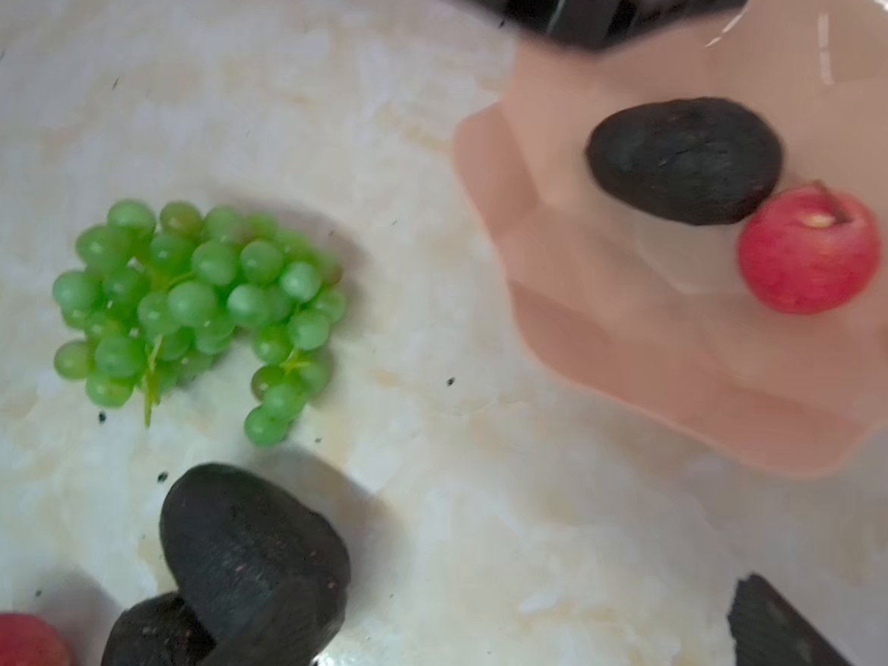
Query: Which side should I shove the dark bumpy avocado @ 686,156 from, left or right, so it slides out of the frame across the closer side edge?
Result: left
Query: If a curtain were drawn across the photo starting from the left edge, would the dark bumpy avocado @ 686,156 be hidden before the centre is?
Result: no
Query: Which side should I shove the red fruit @ 808,252 from, left or right, so it slides out of the frame across the more distant side edge?
Result: right
Query: For someone facing the lens head-on, which arm, left or right, would have to reach across their body to touch the fruit bowl @ 636,312?
Result: right
